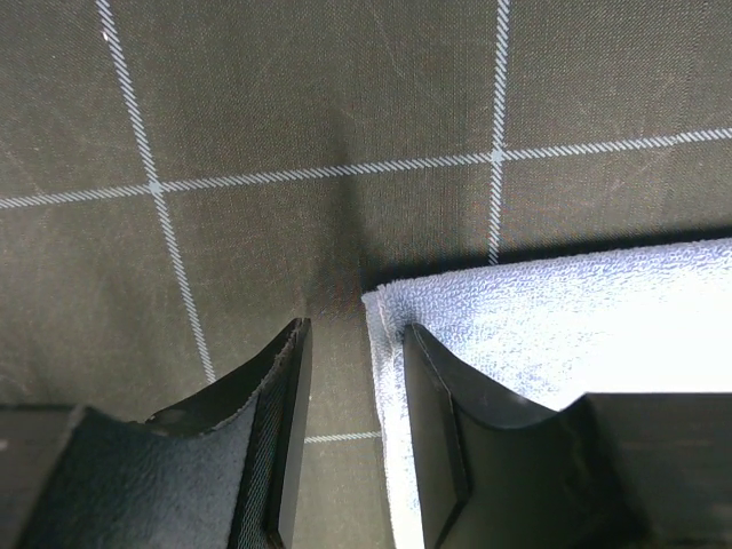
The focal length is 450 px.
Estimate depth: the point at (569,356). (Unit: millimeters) Roughly 160mm.
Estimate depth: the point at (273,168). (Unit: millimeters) Roughly 135mm.
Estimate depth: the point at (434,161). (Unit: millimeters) Roughly 135mm.
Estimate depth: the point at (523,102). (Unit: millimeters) Roughly 128mm.
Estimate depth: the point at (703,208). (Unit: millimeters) Roughly 143mm.
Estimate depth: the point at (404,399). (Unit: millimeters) Roughly 166mm.
